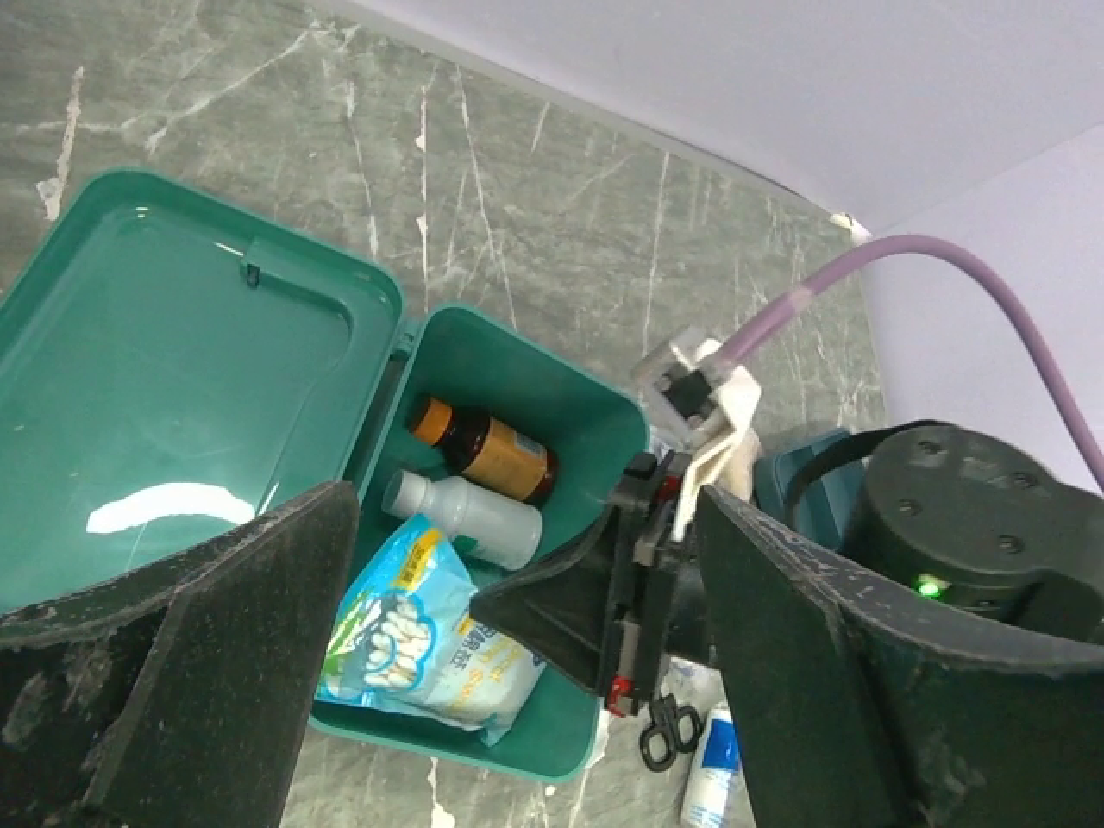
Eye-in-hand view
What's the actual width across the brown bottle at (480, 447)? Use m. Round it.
0.04m.
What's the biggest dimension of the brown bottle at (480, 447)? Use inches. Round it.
4in.
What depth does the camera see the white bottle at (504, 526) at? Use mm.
433mm.
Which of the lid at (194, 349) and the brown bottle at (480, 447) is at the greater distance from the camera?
The brown bottle.
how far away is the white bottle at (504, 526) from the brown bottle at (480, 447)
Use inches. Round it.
2in.
